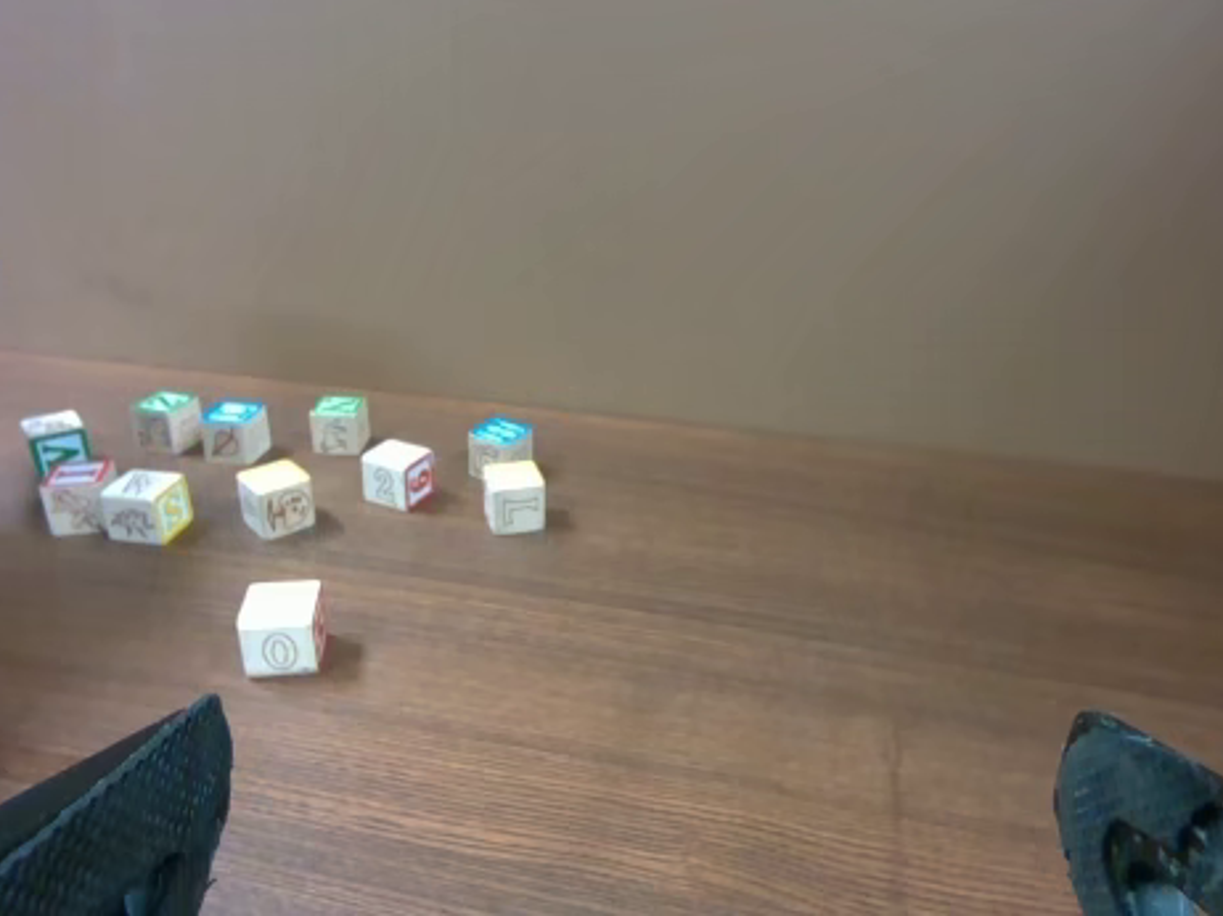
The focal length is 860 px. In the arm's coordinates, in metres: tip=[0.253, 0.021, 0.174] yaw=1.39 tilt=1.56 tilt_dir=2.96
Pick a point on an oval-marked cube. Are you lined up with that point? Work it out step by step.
Oval-marked cube: at (273, 488)
Going straight down, the gripper lands: below the picture
Error right in the picture ≈ -0.191 m
Error up in the picture ≈ 0.332 m
Picture right, in the arm's axes = (cos(yaw), sin(yaw)) = (cos(1.39), sin(1.39)) = (0.180, 0.984)
Picture up, in the arm's axes = (-sin(yaw), cos(yaw)) = (-0.984, 0.180)
Move = error right · picture right + error up · picture up = -0.191 · (0.180, 0.984) + 0.332 · (-0.984, 0.180) = (-0.361, -0.128) m
Goal = tip + move = (0.253, 0.021) + (-0.361, -0.128) = (-0.108, -0.107) m
Distance to move = √((-0.361)² + (-0.128)²) = 0.383 m
Lined up (within 0.02 m)? 0.383 ≥ 0.02, so no
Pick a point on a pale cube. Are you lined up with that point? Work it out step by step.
Pale cube: at (279, 620)
Going straight down, the gripper lands: below the picture
Error right in the picture ≈ -0.144 m
Error up in the picture ≈ 0.221 m
Picture right, in the arm's axes = (cos(yaw), sin(yaw)) = (cos(1.39), sin(1.39)) = (0.180, 0.984)
Picture up, in the arm's axes = (-sin(yaw), cos(yaw)) = (-0.984, 0.180)
Move = error right · picture right + error up · picture up = -0.144 · (0.180, 0.984) + 0.221 · (-0.984, 0.180) = (-0.243, -0.102) m
Goal = tip + move = (0.253, 0.021) + (-0.243, -0.102) = (0.010, -0.081) m
Distance to move = √((-0.243)² + (-0.102)²) = 0.264 m
Lined up (within 0.02 m)? 0.264 ≥ 0.02, so no
